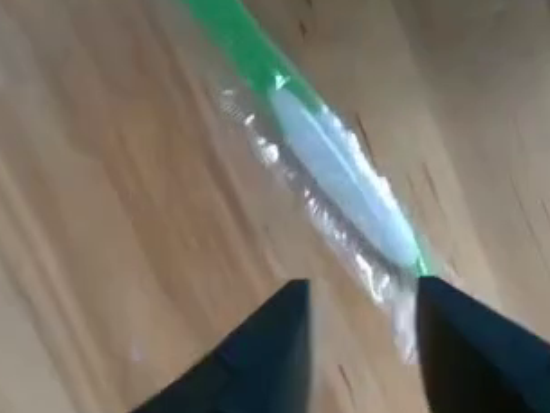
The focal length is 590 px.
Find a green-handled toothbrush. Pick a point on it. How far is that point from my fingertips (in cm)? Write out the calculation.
Where the fingertips would meet: pixel (373, 297), depth ≈ 10.9 cm
Green-handled toothbrush: pixel (330, 156), depth ≈ 15.7 cm
Forward = object depth − fingertip depth = 15.7 − 10.9 = 4.8 cm
Right of the fingertips ≈ -0.7 cm
Down from the fingertips ≈ -3.0 cm
Straight-line distance = √(forward² + right² + down²) = √(4.8² + (-0.7)² + (-3.0)²) = 5.7 cm
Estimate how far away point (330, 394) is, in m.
0.171
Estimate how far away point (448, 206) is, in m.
0.170
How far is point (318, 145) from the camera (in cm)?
15.5
